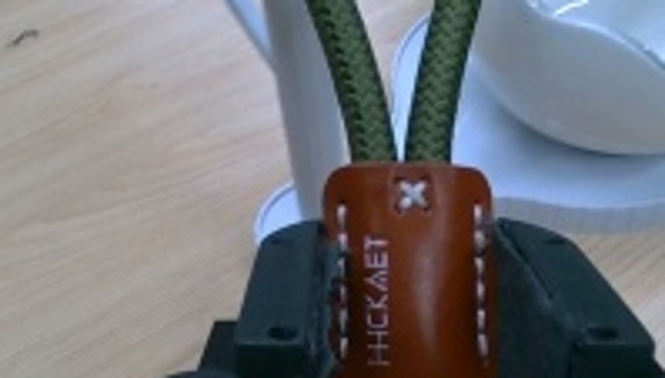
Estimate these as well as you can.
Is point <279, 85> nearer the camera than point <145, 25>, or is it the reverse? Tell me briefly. Point <279, 85> sits closer.
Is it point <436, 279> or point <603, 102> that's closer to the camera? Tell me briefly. Point <436, 279>.
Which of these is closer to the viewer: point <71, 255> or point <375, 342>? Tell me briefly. Looks like point <375, 342>.
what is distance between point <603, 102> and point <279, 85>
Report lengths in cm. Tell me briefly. Around 11.7 cm.
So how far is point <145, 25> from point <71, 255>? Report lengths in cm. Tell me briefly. Estimated: 16.5 cm.
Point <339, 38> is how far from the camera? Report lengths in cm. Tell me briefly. Depth: 9.8 cm.
